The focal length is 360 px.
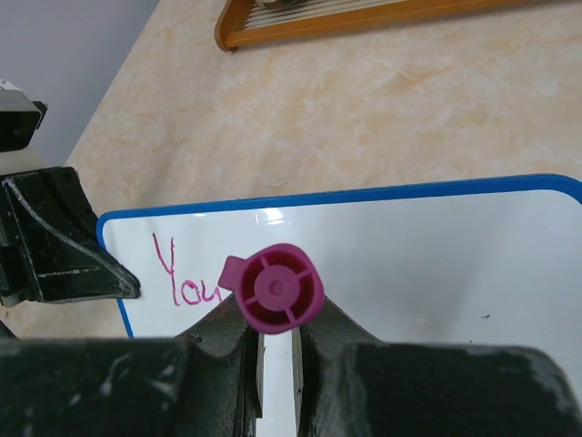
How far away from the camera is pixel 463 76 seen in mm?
338

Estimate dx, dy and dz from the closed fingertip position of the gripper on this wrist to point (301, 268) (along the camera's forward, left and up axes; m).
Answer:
(-0.065, -0.006, 0.009)

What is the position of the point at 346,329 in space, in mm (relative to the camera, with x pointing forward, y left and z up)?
(89, -14, -27)

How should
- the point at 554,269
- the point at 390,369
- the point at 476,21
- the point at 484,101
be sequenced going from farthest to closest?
1. the point at 476,21
2. the point at 484,101
3. the point at 554,269
4. the point at 390,369

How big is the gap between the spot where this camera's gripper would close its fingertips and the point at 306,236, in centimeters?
5.5

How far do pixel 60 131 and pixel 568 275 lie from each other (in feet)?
2.535

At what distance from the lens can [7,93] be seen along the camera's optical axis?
0.253m

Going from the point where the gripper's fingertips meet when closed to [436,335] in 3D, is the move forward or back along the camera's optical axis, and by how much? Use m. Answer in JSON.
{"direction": "forward", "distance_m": 0.030}

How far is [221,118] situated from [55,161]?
1.295 ft

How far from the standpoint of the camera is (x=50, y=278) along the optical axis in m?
0.256

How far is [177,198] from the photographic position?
1.504 feet

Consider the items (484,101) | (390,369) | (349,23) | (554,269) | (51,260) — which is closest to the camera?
(390,369)

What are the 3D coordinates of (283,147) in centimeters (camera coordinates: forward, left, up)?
(40.9, 0.9, 8.5)

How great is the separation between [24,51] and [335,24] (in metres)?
0.530

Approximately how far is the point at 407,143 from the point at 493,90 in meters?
0.086

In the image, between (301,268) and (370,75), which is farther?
(370,75)

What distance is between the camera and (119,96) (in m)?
0.630

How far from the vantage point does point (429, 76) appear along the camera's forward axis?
355mm

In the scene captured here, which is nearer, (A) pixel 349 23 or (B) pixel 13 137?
(B) pixel 13 137

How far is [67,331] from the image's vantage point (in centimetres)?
46.0

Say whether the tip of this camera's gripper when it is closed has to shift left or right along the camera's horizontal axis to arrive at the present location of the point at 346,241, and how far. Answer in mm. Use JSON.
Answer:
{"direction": "right", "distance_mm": 33}

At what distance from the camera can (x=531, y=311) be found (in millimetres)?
157

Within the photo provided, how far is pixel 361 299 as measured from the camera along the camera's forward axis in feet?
0.634

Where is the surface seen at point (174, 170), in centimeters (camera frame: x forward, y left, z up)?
(48.3, 15.9, 6.9)

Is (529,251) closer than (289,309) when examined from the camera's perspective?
No

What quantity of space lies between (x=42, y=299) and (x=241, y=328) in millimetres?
241

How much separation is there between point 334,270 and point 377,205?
4.4cm
